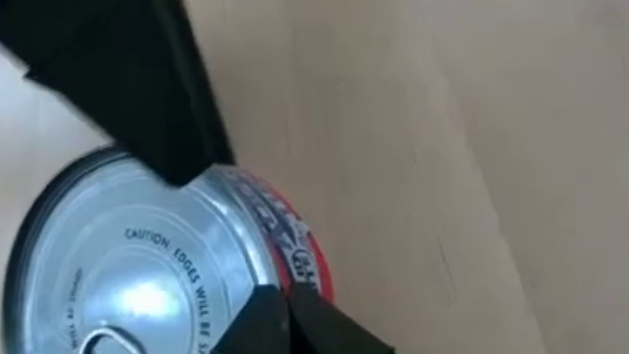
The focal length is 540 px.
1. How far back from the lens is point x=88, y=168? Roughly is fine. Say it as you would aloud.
thirteen centimetres
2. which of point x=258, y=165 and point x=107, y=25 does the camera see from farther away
point x=258, y=165
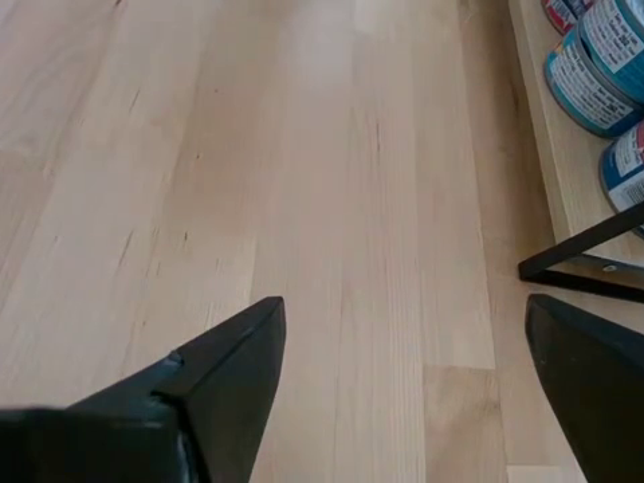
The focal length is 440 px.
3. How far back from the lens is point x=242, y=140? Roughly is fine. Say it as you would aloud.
twenty-five centimetres
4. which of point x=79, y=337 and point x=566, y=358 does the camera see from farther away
point x=79, y=337
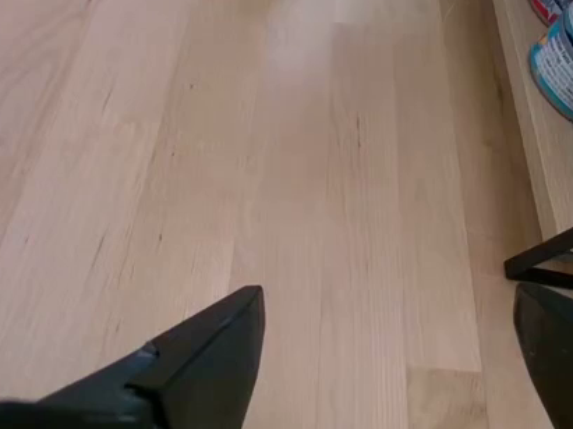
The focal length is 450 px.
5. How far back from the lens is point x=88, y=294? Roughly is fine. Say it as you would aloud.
twenty centimetres
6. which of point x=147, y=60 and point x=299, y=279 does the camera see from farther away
point x=147, y=60
